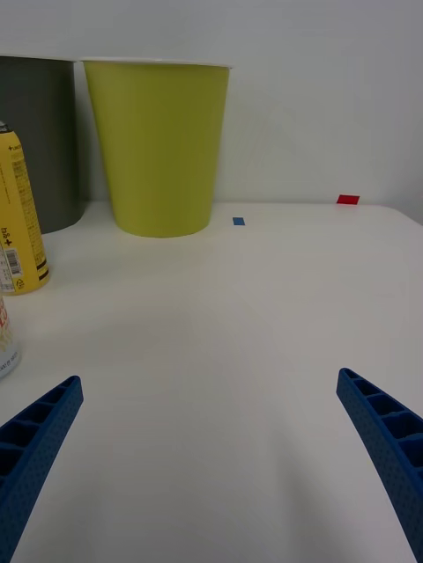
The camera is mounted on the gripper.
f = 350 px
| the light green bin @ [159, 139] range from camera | 44.6 centimeters. |
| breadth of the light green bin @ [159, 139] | 16.8 centimeters. |
